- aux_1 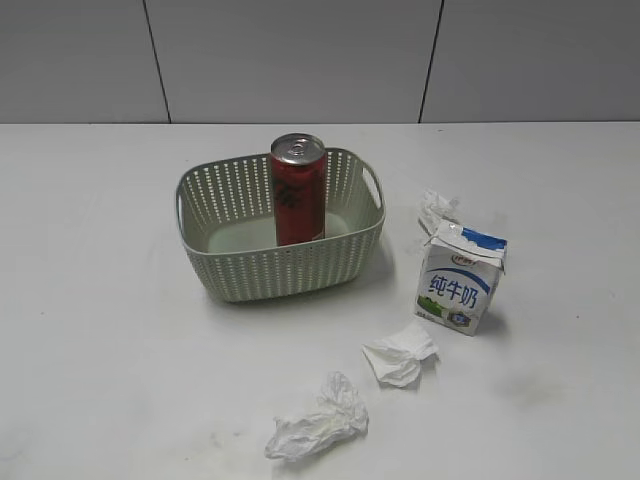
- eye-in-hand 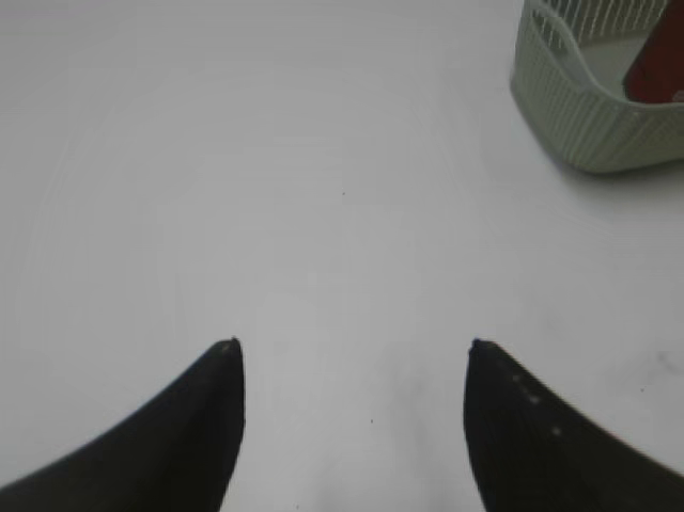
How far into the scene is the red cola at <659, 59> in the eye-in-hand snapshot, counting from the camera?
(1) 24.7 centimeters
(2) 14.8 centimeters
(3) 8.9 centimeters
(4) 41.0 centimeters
(4)
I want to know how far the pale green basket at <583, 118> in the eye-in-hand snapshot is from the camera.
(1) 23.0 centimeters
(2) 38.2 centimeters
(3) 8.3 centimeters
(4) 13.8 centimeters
(2)
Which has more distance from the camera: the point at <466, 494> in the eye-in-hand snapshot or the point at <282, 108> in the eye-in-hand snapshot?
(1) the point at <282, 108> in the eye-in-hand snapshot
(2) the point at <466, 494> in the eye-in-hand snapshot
(1)
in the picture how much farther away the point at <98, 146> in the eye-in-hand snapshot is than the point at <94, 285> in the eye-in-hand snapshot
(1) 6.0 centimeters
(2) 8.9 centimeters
(1)
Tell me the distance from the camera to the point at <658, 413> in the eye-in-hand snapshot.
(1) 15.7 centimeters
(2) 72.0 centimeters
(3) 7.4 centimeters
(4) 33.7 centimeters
(4)
